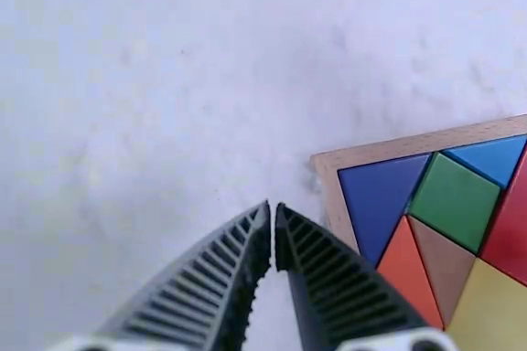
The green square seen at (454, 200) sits 7.4 inches from the camera.
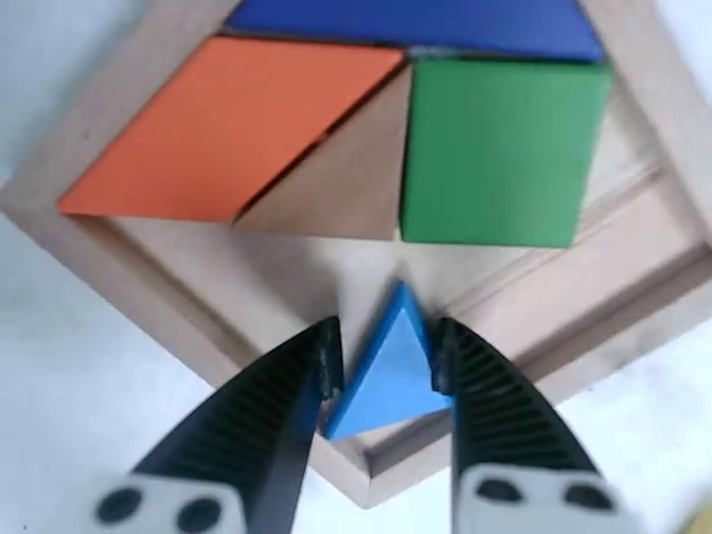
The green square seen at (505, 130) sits 3.5 inches from the camera.
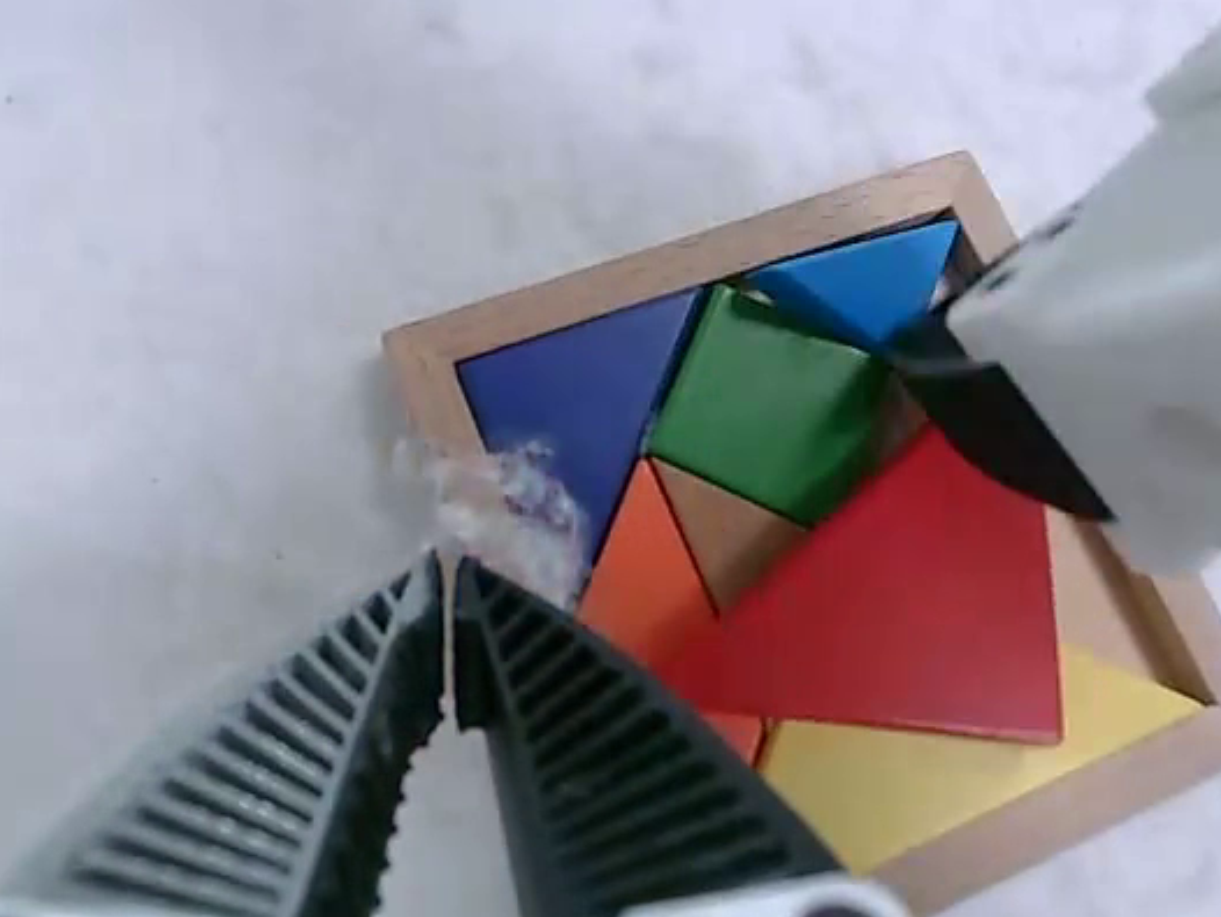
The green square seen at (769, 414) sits 7.2 inches from the camera.
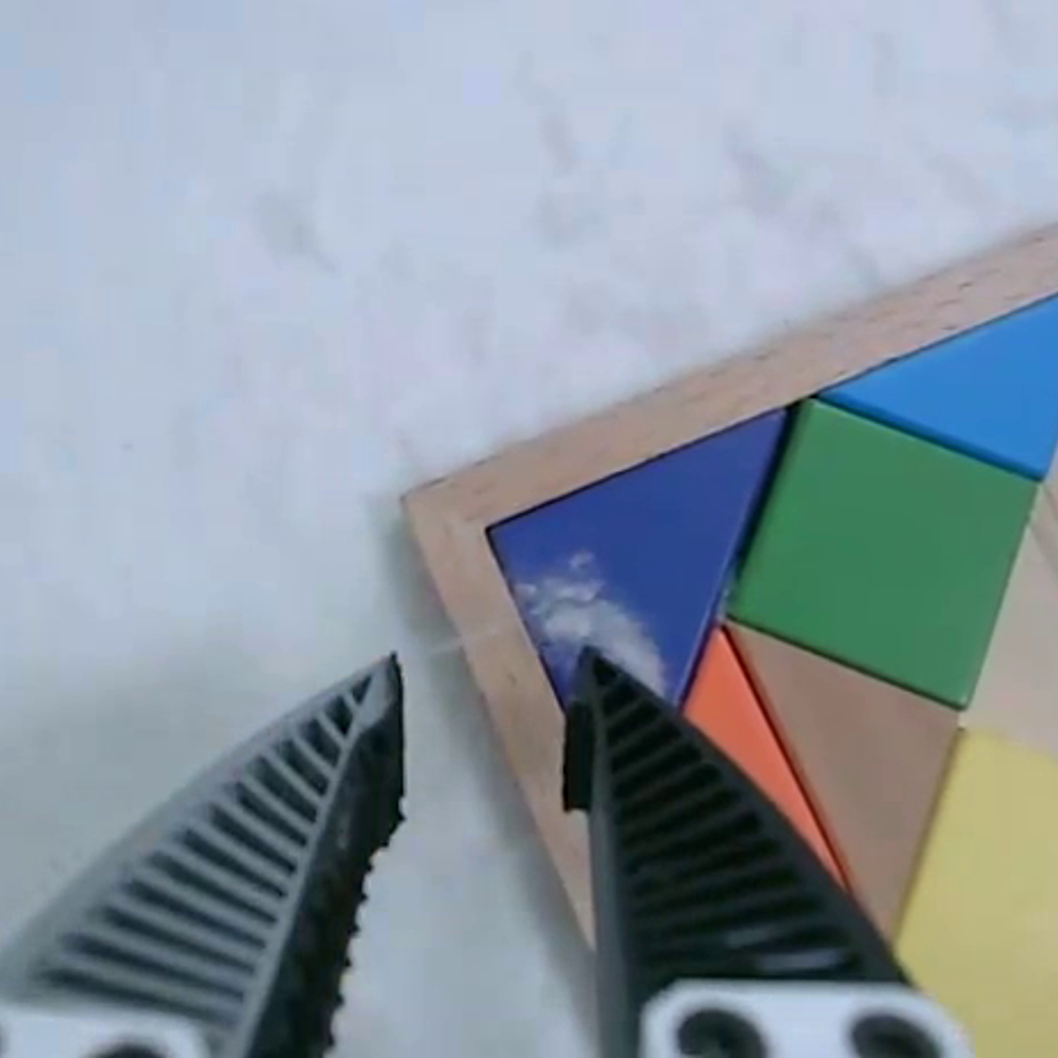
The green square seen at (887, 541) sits 5.8 inches from the camera.
